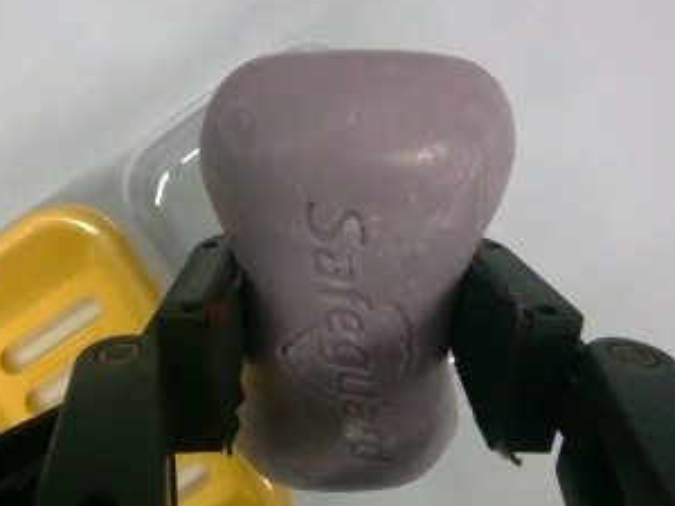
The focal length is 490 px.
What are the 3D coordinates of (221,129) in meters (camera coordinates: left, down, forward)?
(0.019, -0.020, 0.076)

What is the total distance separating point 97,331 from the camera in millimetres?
166

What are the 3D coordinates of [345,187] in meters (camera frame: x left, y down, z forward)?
(-0.001, -0.010, 0.074)

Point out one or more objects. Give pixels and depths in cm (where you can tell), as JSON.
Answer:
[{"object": "clear plastic lid", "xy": [174, 172]}, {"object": "lilac soap bar", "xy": [354, 266], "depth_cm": 7.9}]

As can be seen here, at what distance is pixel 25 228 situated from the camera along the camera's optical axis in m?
0.138

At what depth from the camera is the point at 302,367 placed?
0.086m

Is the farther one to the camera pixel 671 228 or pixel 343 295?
pixel 671 228

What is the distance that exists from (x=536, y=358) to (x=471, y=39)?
0.149 metres

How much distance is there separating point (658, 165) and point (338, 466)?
0.558 feet

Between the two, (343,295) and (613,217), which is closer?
(343,295)

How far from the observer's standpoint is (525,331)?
7.3 centimetres

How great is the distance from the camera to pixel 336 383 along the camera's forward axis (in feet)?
0.284

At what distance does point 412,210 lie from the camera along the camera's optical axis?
76 millimetres

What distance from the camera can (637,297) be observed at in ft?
0.617

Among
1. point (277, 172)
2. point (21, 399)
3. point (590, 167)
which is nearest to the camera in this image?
point (277, 172)

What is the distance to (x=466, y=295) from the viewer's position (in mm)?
90

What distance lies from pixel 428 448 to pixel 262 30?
0.155 meters

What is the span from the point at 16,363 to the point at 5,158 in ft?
0.250
